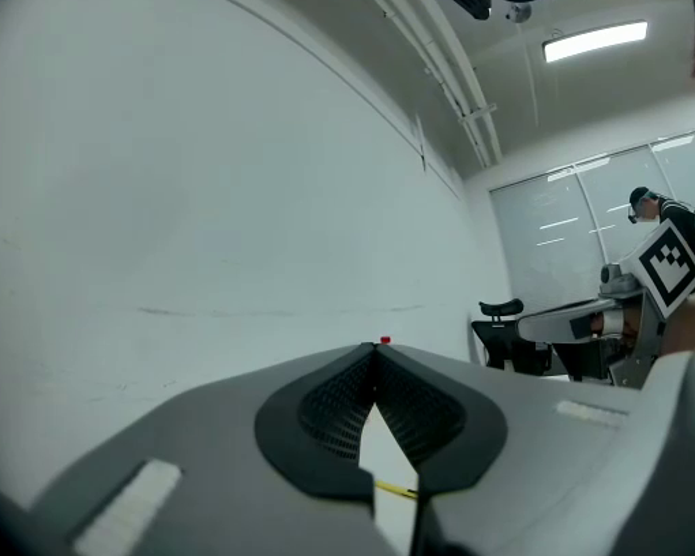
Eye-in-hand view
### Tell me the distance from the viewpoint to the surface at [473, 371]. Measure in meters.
0.076 meters

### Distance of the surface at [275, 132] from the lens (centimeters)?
49.7 centimeters

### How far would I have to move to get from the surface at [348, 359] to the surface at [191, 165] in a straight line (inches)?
19.9 inches

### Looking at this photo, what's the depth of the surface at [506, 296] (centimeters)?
181.1 centimeters

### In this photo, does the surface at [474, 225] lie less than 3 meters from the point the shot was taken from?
yes

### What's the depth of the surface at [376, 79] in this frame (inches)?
41.4 inches

